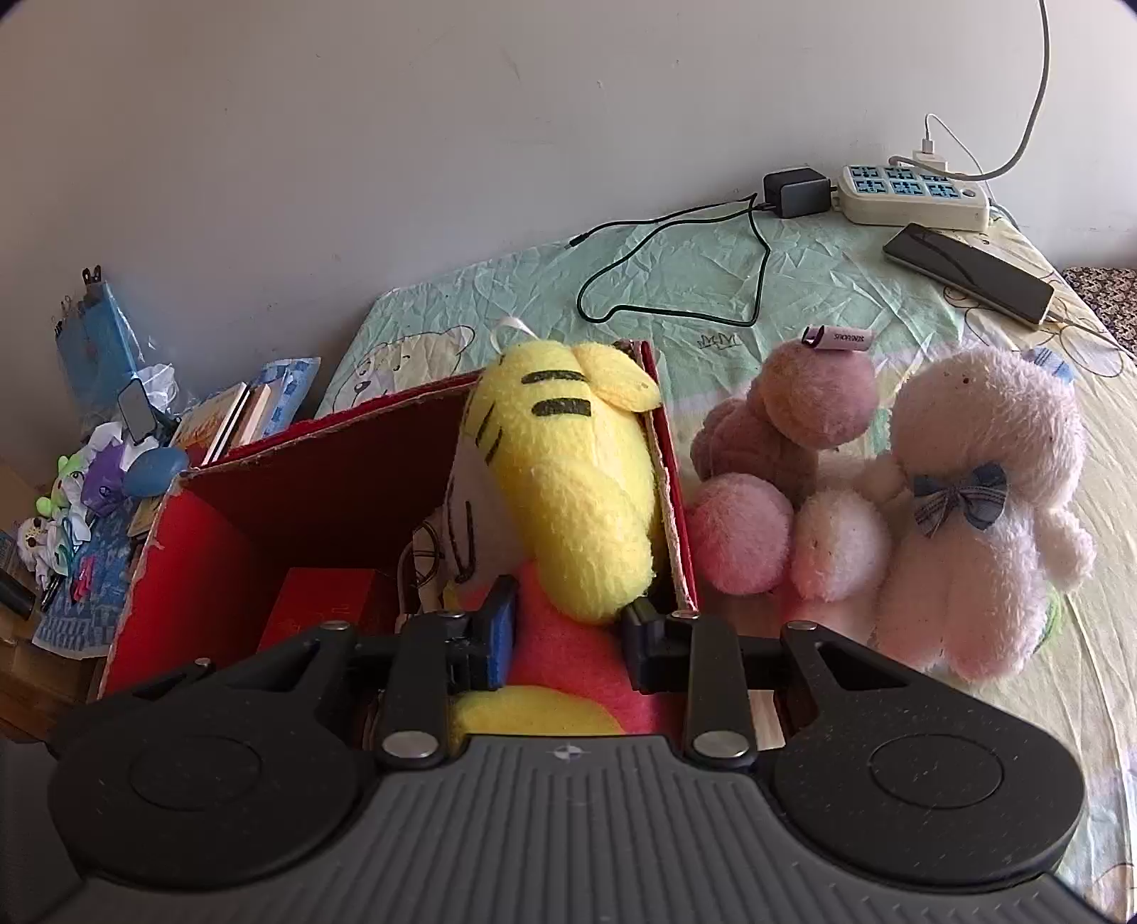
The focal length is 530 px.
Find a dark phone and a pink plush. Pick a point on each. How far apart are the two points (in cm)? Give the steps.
Dark phone: at (996, 283), depth ≈ 32.5 cm
Pink plush: at (740, 517), depth ≈ 16.0 cm
Offset in the image plane ≈ 35.4 cm
Depth offset = 32.5 - 16.0 = 16.5 cm
Total distance = sqrt(offset in the image plane^2 + depth offset^2) = sqrt(35.4^2 + 16.5^2) = 39.1 cm
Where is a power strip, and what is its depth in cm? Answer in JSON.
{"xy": [897, 197], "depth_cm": 40.4}
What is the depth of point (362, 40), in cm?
39.1
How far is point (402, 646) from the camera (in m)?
0.08
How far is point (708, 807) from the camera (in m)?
0.05
